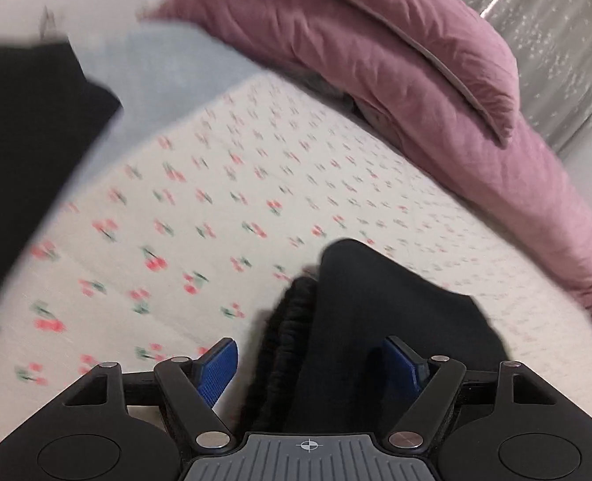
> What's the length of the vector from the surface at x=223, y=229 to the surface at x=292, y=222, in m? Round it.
around 0.07 metres
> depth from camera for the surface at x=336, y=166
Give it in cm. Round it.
around 40 centimetres
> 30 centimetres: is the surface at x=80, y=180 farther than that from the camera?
no
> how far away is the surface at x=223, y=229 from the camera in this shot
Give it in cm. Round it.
around 23 centimetres
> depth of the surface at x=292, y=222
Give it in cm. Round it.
around 28 centimetres
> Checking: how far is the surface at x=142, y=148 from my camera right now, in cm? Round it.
around 24 centimetres
